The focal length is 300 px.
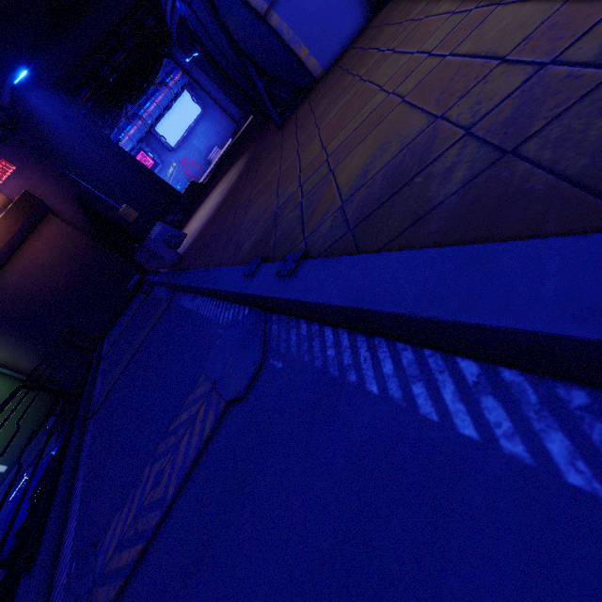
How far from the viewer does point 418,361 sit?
1.31 m

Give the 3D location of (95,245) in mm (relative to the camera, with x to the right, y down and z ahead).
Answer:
(-9842, -2635, 14414)

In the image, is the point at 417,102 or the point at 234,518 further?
the point at 417,102

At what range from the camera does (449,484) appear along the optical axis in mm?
980

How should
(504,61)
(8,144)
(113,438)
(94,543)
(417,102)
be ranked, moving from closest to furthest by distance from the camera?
(504,61), (417,102), (94,543), (113,438), (8,144)

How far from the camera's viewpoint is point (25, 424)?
42.8 ft

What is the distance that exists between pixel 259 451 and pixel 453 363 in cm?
120

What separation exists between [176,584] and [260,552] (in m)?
0.72

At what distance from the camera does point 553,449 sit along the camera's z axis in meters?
0.84

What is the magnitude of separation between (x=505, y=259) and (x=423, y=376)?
55 centimetres

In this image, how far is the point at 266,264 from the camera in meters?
2.95

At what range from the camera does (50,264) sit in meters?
13.6

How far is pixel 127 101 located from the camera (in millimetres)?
22672

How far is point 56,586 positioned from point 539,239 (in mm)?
4632

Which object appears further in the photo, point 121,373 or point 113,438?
point 121,373

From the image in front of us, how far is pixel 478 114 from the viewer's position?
1.78 metres

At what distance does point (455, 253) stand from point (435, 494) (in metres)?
0.92

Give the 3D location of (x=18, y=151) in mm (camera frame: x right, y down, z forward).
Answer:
(-14071, -7422, 14984)

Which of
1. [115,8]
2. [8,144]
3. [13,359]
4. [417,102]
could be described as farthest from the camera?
[115,8]

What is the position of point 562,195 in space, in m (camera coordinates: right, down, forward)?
(0.97, -0.39, 1.12)

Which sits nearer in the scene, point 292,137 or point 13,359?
point 292,137

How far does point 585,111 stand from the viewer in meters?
1.24

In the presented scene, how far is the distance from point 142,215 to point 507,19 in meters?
19.5
